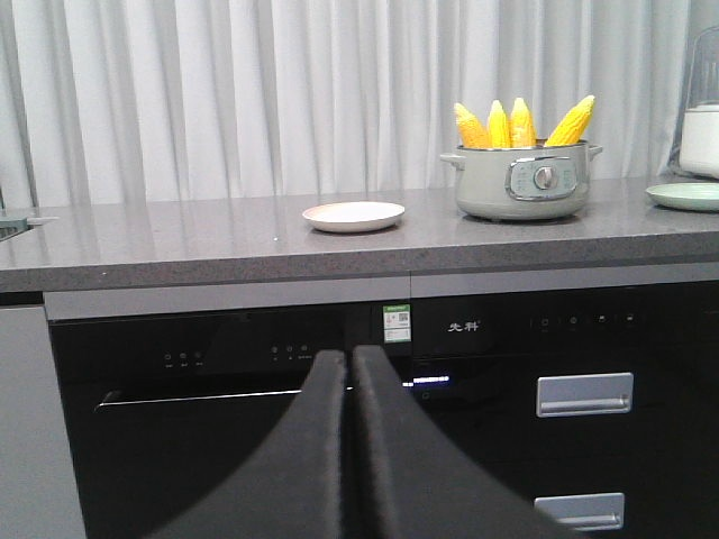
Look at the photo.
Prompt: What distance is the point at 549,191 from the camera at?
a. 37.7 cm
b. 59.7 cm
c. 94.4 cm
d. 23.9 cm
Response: c.

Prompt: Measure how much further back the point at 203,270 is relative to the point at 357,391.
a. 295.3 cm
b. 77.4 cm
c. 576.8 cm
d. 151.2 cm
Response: b.

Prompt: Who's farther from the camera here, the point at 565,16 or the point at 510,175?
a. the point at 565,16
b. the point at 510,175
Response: a.

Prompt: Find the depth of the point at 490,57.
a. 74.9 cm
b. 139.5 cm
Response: b.

